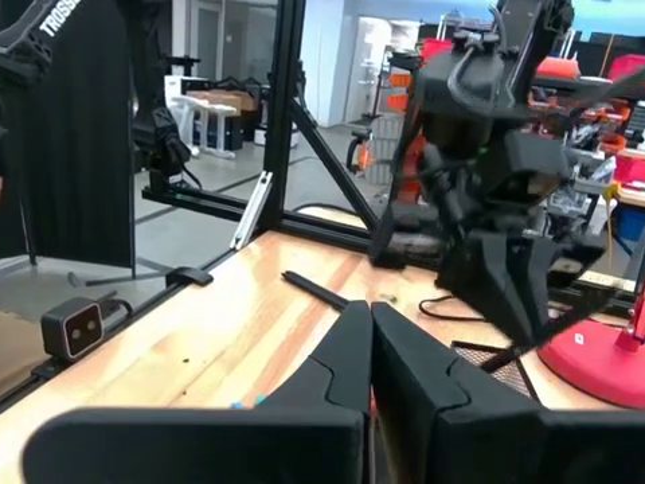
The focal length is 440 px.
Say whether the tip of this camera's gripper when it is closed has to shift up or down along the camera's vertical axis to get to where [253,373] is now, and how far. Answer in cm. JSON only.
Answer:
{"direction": "down", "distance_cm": 11.4}

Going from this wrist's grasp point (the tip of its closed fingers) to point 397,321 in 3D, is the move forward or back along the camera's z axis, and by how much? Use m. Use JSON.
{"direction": "back", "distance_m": 0.018}

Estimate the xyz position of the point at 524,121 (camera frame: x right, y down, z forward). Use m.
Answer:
(0.155, -0.092, 0.329)

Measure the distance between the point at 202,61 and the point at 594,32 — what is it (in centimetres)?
386.3

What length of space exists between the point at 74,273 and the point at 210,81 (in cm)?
320.3

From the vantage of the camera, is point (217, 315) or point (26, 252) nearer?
point (217, 315)

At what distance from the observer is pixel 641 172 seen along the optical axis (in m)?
2.145

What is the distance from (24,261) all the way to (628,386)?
2532mm

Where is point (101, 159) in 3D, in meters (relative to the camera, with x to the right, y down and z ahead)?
(-1.015, -0.380, 1.985)

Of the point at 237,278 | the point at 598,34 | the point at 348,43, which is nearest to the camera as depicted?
the point at 237,278

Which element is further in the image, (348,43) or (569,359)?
(348,43)

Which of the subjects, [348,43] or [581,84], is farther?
[348,43]

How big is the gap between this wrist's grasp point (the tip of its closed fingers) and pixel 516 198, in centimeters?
24.8

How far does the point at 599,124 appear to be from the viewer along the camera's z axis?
1874mm

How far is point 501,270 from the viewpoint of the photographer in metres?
0.290

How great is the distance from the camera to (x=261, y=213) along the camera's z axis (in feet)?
2.529

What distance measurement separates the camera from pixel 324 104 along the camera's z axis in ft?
15.727

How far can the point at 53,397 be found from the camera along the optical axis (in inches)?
14.72

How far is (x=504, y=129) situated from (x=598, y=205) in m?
2.026

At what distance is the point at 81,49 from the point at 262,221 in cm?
157.1

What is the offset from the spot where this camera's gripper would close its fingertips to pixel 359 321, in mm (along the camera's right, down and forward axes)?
(-3, -2, -18)

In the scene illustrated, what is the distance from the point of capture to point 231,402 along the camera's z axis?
0.397 meters

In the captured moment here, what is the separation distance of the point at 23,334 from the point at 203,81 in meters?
4.530

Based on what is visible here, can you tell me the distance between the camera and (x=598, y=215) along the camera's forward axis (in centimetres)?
203.0

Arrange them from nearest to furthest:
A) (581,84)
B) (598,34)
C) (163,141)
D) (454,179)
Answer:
1. (454,179)
2. (163,141)
3. (581,84)
4. (598,34)

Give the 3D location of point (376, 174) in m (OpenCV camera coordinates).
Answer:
(0.360, -0.448, 2.867)

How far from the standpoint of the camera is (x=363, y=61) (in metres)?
4.612
